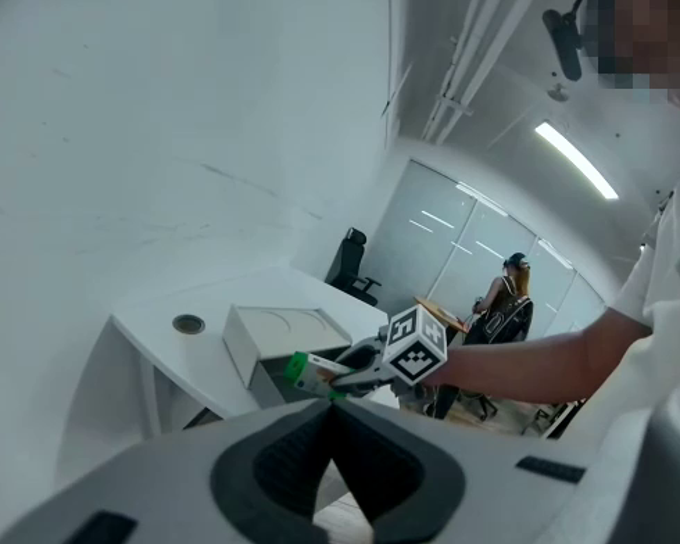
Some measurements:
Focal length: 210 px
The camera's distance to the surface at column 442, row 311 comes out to two hundred fifty-three centimetres.
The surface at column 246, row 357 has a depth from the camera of thirty-one centimetres.
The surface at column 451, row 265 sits two hundred seventy-two centimetres from the camera.
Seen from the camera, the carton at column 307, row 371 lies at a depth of thirty-three centimetres.
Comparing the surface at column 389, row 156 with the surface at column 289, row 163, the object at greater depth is the surface at column 389, row 156.
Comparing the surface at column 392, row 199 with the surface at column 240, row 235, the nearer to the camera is the surface at column 240, row 235.
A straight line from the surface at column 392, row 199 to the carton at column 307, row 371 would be two hundred eighty centimetres long.
